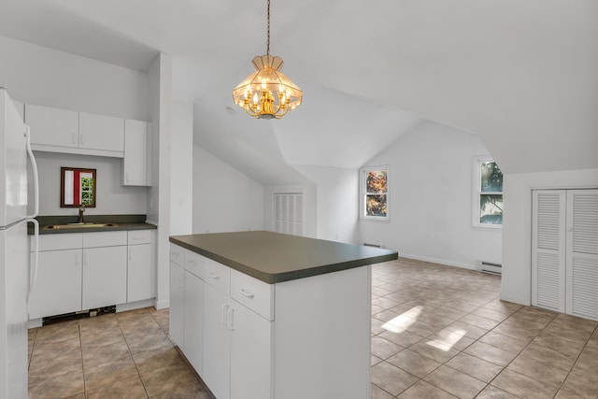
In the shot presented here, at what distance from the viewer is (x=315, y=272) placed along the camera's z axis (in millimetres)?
1507

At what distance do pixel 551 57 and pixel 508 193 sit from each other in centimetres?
185

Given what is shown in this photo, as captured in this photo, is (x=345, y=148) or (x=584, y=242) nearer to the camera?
(x=584, y=242)

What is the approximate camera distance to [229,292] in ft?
5.65

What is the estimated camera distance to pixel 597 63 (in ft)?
8.01

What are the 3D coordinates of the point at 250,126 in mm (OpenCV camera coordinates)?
(-889, -1347, 5770)

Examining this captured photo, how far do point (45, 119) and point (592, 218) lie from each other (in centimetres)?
581

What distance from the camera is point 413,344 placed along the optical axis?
276 centimetres

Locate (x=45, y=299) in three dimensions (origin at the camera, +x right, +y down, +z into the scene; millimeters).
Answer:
(-2479, 977, 3051)

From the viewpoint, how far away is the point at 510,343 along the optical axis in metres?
2.78

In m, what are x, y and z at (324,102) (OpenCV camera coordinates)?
(0.42, -1.58, 5.09)

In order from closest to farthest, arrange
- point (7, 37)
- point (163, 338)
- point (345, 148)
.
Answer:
point (163, 338) → point (7, 37) → point (345, 148)

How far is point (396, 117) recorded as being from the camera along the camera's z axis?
602 cm

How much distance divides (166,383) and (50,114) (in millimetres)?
2965

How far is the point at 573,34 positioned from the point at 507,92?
2.48 ft

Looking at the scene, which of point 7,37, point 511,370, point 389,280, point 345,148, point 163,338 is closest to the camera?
point 511,370

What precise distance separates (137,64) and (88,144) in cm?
120

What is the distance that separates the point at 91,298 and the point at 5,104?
272 centimetres

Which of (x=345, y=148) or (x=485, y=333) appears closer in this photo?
(x=485, y=333)

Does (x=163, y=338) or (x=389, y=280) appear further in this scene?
(x=389, y=280)

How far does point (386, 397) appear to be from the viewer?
2.02 m

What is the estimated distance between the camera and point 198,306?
2.09 m

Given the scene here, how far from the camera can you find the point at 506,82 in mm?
2922
